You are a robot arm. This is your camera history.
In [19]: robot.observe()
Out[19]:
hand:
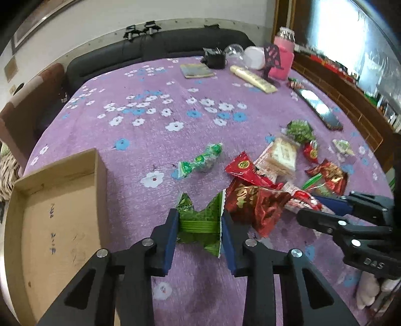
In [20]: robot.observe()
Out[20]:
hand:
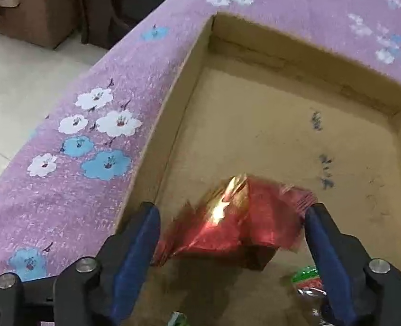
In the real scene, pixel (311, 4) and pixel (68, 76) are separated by 113.3 cm, point to point.
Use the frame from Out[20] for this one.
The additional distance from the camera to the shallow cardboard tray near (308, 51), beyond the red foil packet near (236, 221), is 10.1 cm.
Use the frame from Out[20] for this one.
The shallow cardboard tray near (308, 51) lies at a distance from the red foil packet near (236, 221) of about 17.0 cm.
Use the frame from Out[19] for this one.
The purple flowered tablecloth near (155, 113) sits 24.6 cm from the camera.
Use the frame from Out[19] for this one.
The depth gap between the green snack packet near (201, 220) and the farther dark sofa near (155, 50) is 83.6 cm.
